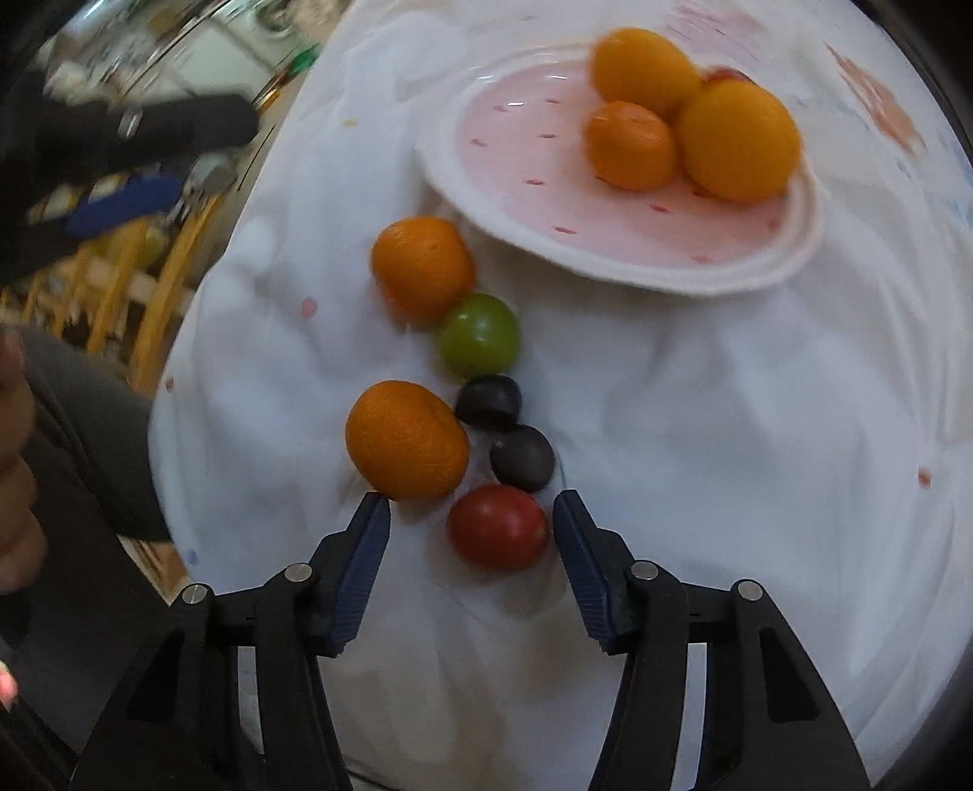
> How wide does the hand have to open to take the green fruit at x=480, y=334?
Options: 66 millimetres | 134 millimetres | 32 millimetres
32 millimetres
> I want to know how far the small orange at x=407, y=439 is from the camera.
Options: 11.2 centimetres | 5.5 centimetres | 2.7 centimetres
11.2 centimetres
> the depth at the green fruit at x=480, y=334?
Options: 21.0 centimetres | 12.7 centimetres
12.7 centimetres
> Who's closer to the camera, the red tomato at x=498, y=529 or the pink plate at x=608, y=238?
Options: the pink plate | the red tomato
the red tomato
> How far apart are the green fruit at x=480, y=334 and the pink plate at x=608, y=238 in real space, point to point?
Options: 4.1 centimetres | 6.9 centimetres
6.9 centimetres
